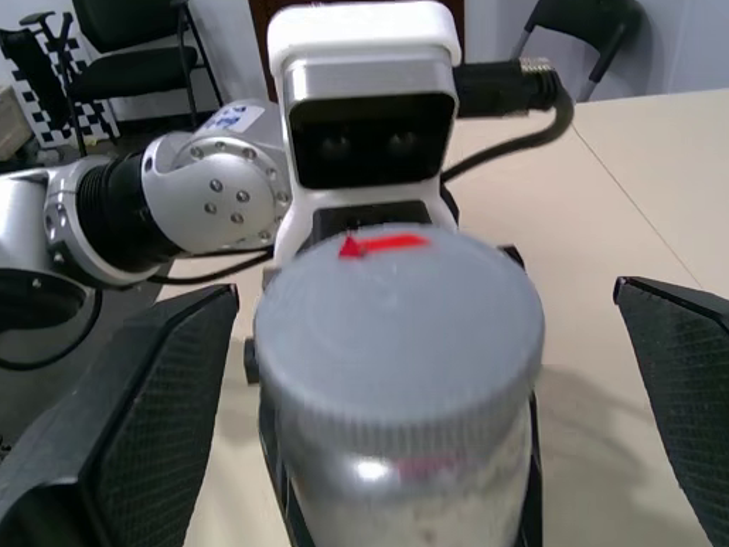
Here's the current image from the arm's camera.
Locate the lid and estimate the distance from the camera (m). -> column 398, row 328, 0.082 metres
